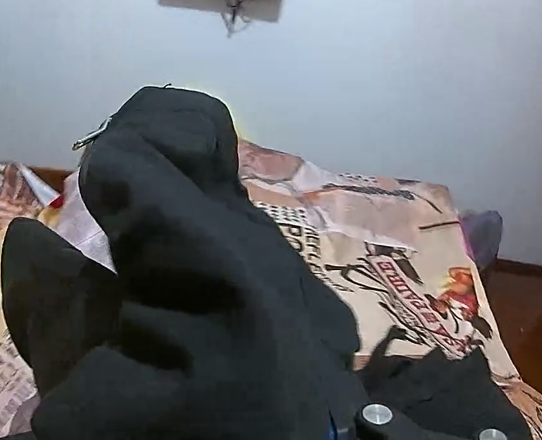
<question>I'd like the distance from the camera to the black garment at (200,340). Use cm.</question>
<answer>~7.3 centimetres</answer>
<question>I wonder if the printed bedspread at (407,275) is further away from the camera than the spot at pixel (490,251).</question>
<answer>no</answer>
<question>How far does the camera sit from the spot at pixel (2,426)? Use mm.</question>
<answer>~279 millimetres</answer>
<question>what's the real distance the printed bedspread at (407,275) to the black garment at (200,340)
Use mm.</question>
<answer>~642 millimetres</answer>
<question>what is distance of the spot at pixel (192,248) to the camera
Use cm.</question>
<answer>~7.8 centimetres</answer>
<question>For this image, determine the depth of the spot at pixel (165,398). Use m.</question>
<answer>~0.065 metres</answer>
